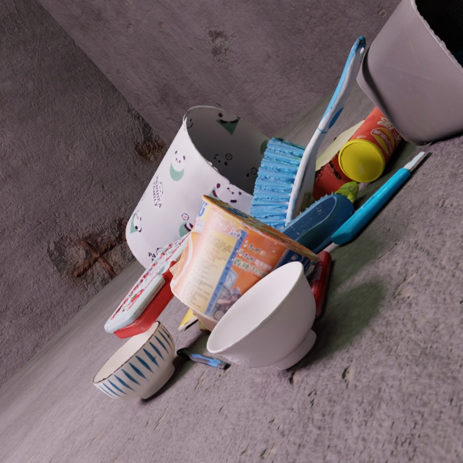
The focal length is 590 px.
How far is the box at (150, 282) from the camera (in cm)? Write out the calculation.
Opposite edges: (189, 234), (113, 334)
True size across the view ≈ 18.6 cm
Size in pixels = √((189 − 113)² + (334 − 234)²) = 126 px
Depth = focal length × true size ÷ size in pixels = 590 × 18.6 ÷ 126 = 87.1 cm
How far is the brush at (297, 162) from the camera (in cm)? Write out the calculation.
Opposite edges: (356, 40), (290, 222)
True size across the view ≈ 26.8 cm
Size in pixels = √((356 − 290)² + (222 − 40)²) = 194 px
Depth = focal length × true size ÷ size in pixels = 590 × 26.8 ÷ 194 = 81.5 cm
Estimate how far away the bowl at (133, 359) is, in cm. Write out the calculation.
Opposite edges: (106, 394), (169, 332)
True size across the view ≈ 12.1 cm
Size in pixels = √((169 − 106)² + (394 − 332)²) = 88 px
Depth = focal length × true size ÷ size in pixels = 590 × 12.1 ÷ 88 = 81.1 cm
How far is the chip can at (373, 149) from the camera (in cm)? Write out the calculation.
Opposite edges: (391, 124), (347, 177)
True size across the view ≈ 11.1 cm
Size in pixels = √((391 − 347)² + (177 − 124)²) = 69 px
Depth = focal length × true size ÷ size in pixels = 590 × 11.1 ÷ 69 = 94.9 cm
